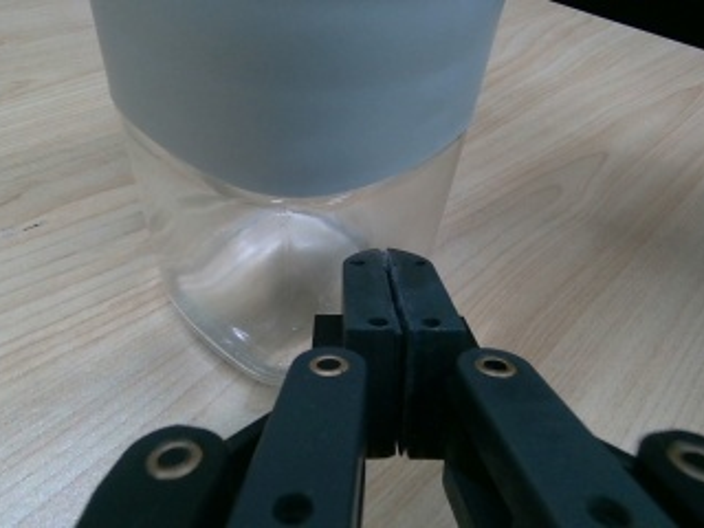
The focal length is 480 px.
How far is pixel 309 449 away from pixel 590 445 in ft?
0.11

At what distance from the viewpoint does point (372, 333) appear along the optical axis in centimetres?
8.2

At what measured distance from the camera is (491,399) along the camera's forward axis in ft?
0.22

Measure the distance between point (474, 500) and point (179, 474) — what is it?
1.61 inches

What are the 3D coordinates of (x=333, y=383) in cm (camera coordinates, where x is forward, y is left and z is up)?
(6.9, 0.3, -1.7)

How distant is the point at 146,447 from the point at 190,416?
127mm

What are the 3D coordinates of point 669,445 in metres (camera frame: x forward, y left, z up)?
(0.059, -0.039, -0.022)

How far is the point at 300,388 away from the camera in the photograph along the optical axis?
2.69 inches

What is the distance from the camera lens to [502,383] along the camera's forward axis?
70mm

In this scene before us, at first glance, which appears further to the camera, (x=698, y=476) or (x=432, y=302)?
(x=432, y=302)

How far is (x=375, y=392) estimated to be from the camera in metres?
0.08

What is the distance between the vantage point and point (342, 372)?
7.2cm

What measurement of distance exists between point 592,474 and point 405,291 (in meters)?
0.05

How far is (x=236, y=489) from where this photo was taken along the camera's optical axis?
0.06 metres

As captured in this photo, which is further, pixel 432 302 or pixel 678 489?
pixel 432 302

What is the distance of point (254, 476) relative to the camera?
0.05m

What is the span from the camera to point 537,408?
6.4 centimetres

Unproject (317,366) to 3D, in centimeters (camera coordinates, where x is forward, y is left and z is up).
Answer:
(7.5, 0.5, -1.6)

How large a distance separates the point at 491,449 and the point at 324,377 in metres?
0.03
